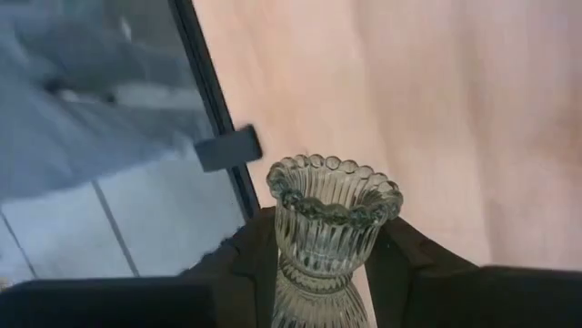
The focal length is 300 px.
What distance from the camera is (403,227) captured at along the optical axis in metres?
0.084

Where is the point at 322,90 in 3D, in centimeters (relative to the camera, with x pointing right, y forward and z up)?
(2.0, 17.8, 4.6)

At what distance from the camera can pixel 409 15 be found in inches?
5.77

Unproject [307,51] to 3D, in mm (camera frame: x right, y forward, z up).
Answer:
(11, 174, 68)

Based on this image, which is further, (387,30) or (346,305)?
(387,30)

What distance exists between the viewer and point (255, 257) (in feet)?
0.220

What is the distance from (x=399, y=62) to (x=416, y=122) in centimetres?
3.4

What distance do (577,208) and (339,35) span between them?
0.148 meters

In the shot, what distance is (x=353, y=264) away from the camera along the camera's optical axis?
91 millimetres

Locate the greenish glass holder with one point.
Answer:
[332, 239]

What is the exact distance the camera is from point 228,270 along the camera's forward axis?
60mm

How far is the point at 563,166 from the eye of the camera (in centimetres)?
13.9

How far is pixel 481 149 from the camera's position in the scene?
15.2cm

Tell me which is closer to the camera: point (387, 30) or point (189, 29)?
point (387, 30)

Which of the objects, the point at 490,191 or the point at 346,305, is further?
the point at 490,191

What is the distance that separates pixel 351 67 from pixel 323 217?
11.1 centimetres

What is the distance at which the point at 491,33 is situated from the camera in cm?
13.5

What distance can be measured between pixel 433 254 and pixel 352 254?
0.027 meters
